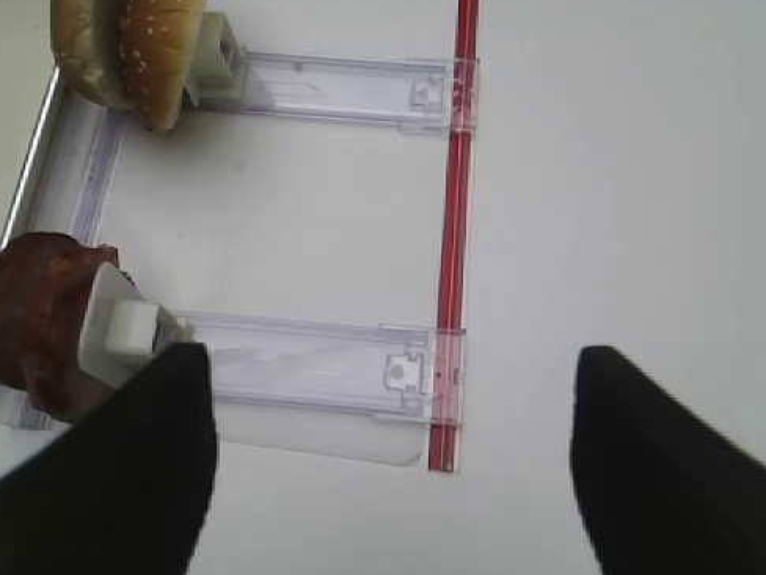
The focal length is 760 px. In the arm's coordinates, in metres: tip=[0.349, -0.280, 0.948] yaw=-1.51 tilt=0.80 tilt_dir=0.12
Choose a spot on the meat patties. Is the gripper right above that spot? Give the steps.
Meat patties: pixel (43, 325)
Spot straight below the gripper: (416, 484)
Error right in the image ≈ -0.123 m
Error up in the image ≈ 0.046 m
Image right, in the arm's axes = (cos(yaw), sin(yaw)) = (cos(-1.51), sin(-1.51)) = (0.061, -0.998)
Image up, in the arm's axes = (-sin(yaw), cos(yaw)) = (0.998, 0.061)
Move = error right × image right + error up × image up = -0.123 × (0.061, -0.998) + 0.046 × (0.998, 0.061) = (0.038, 0.126) m
Goal = tip + move = (0.349, -0.280) + (0.038, 0.126) = (0.387, -0.154) m
Distance to move = √(0.038² + 0.126²) = 0.132 m
Lined up (within 0.02 m)? 0.132 ≥ 0.02, so no
